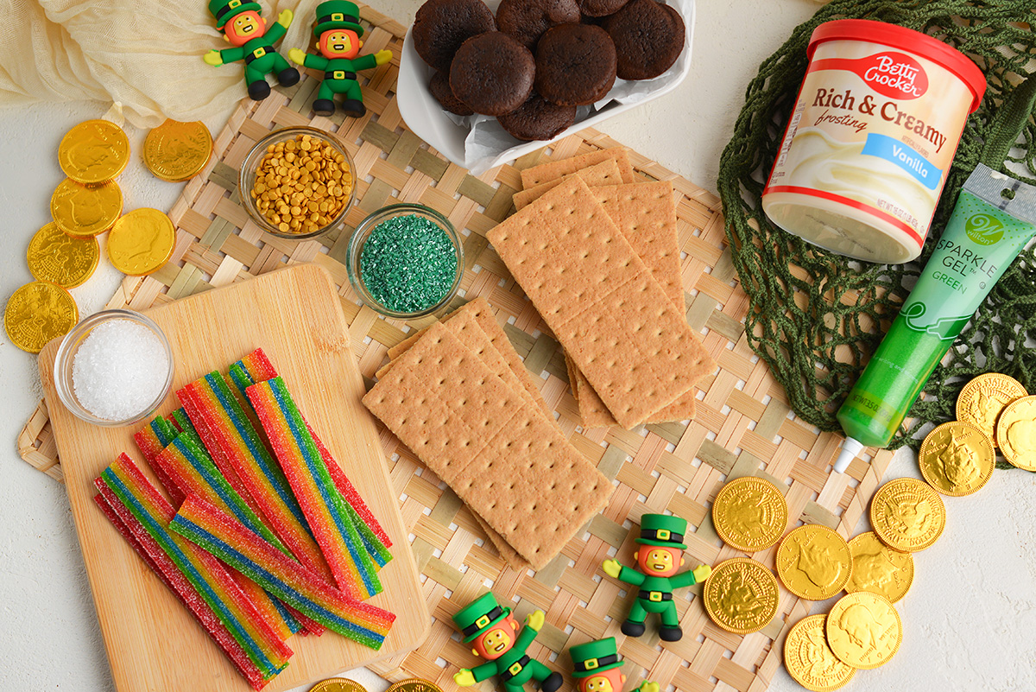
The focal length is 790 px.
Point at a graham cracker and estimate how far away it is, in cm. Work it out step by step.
Pixel: (601, 301)
Endpoints: (530, 204), (672, 401)
Span in pixels = sqrt((672 - 530)**2 + (401 - 204)**2) = 243 px
Physical span ~ 12.9 cm
Depth = focal length * physical span / span in pixels = 790 * 12.9 / 243 = 41.9 cm
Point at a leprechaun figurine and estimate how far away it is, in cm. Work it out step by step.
Pixel: (657, 574)
Endpoints: (659, 636), (664, 514)
Span in pixels = sqrt((664 - 659)**2 + (636 - 514)**2) = 122 px
Physical span ~ 6.2 cm
Depth = focal length * physical span / span in pixels = 790 * 6.2 / 122 = 40.1 cm
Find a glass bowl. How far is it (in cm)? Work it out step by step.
Pixel: (69, 362)
Endpoints: (58, 393), (162, 333)
Span in pixels = sqrt((162 - 58)**2 + (393 - 333)**2) = 120 px
Physical span ~ 6.4 cm
Depth = focal length * physical span / span in pixels = 790 * 6.4 / 120 = 42.1 cm
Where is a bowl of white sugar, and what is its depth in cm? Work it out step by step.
Pixel: (114, 368)
Endpoints: (61, 402), (165, 336)
Span in pixels = sqrt((165 - 61)**2 + (402 - 336)**2) = 123 px
Physical span ~ 6.3 cm
Depth = focal length * physical span / span in pixels = 790 * 6.3 / 123 = 40.5 cm
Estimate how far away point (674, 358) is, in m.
0.418
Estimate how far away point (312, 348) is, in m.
0.427
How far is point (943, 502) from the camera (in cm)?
43.5
